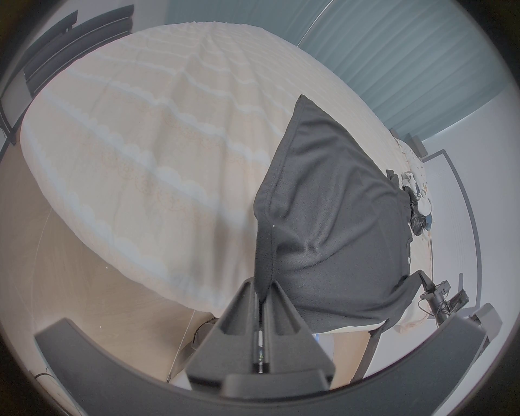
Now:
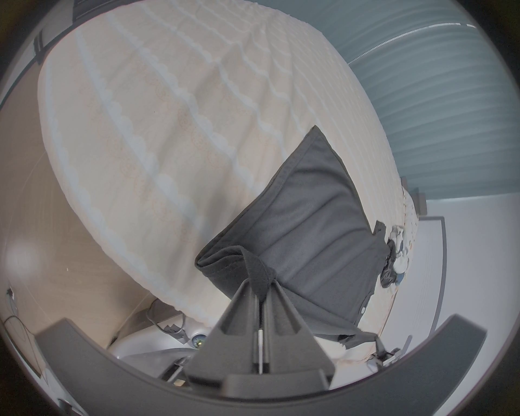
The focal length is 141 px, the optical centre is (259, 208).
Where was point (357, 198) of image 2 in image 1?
[357, 150]
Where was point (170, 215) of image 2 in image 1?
[178, 203]
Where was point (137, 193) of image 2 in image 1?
[140, 191]
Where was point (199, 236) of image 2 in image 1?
[215, 215]
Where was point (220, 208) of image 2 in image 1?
[228, 183]
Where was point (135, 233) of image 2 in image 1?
[146, 231]
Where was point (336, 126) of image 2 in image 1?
[309, 95]
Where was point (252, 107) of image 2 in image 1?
[226, 96]
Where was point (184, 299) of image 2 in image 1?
[220, 296]
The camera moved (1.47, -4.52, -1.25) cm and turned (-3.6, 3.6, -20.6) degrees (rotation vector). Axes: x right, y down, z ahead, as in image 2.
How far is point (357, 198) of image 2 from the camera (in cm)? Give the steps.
Match in image 1: (357, 150)
Lens distortion: too large to triangulate
Depth by eye ≈ 31.6 cm
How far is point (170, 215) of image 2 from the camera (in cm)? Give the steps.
Match in image 1: (178, 203)
Lens distortion: too large to triangulate
Depth by eye ≈ 12.2 cm
